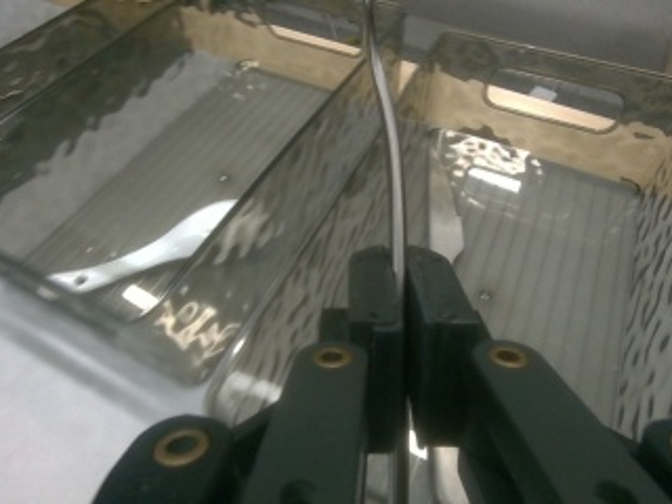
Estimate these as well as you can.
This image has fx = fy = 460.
Tell me how far into the scene the spot at column 91, row 200 sits, measured from the camera. Tell me briefly. -> 31.1 cm or so.
From where this photo was taken, how far away is the spot at column 610, row 276? Tell me briefly. -> About 26.0 cm.
please estimate depth for the spot at column 584, row 280
Tell me briefly. -> Somewhere near 25.9 cm.
From the camera's point of view, is the spot at column 101, row 215 more than 12 cm away? -> yep
For the spot at column 45, row 269 and the spot at column 330, row 385, whose distance to the camera is larger? Tell me briefly. -> The spot at column 45, row 269, by depth.
Let me know the depth of the spot at column 286, row 49. Tell me briefly. -> Close to 36.9 cm.
How far is the spot at column 330, row 385 away from the spot at column 91, row 200? Tell me briefly. -> That's roughly 30.2 cm.
